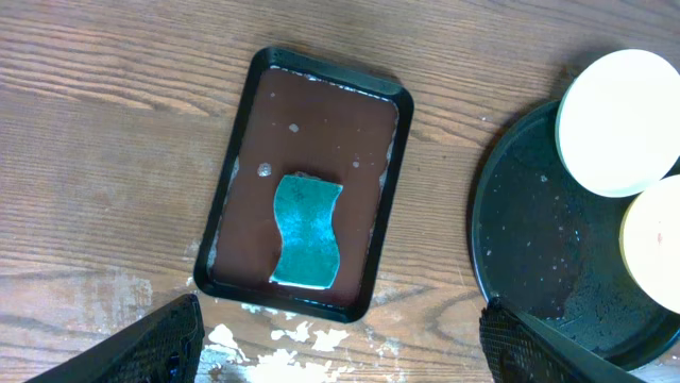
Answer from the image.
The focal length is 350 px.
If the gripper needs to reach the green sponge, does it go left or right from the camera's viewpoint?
left
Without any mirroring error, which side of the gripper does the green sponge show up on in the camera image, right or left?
left
